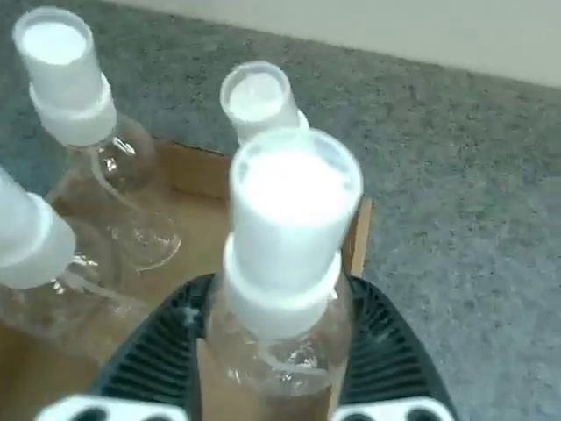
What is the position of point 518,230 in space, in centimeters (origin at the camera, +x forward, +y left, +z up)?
(26.2, -15.0, -1.3)

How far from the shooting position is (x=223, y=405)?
0.193 m

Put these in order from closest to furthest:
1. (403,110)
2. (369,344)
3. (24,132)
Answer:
(369,344) → (24,132) → (403,110)

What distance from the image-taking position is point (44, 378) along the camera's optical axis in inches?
7.47

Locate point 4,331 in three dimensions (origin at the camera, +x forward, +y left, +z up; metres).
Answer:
(0.174, 0.127, -0.053)

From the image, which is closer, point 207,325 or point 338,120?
point 207,325

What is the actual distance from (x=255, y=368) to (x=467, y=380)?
0.158 m

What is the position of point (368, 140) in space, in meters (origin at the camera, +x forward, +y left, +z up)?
(0.282, -0.055, 0.050)

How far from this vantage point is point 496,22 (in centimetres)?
29.8

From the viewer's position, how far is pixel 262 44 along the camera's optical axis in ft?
1.041

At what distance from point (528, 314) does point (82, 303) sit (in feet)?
0.770

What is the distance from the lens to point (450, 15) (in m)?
0.299

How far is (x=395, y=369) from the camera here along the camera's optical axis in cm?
8.6

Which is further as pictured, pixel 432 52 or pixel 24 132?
pixel 432 52

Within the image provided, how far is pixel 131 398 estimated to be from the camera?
0.079 meters

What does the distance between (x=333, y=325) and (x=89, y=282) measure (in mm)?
78

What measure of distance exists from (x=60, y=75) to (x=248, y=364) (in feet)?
0.294

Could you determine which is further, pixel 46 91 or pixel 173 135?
pixel 173 135

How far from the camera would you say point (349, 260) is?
0.198 meters

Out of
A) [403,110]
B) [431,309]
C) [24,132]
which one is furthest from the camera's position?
[403,110]

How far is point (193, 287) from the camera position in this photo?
0.110 meters

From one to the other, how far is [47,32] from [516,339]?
0.842ft

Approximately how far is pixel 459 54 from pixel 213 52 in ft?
0.652
